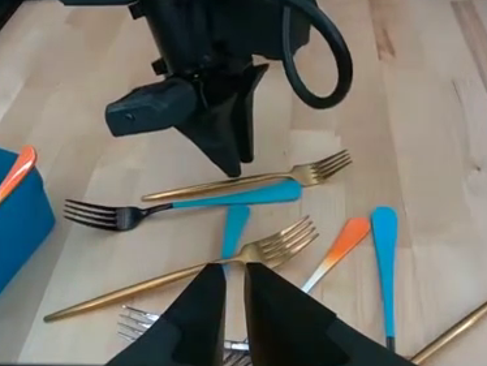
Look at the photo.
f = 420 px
To get my fingers lined up with the gold utensil @ (271,252), which way and how far do I move sideways, in m?
From here, 0.050 m to the right.
How far should you strafe to line up with the blue handle @ (384,216), in m?
Around 0.142 m to the right.
Robot, is the gold-coloured utensil @ (465,324) under 0.11 m from your finger tips?
no
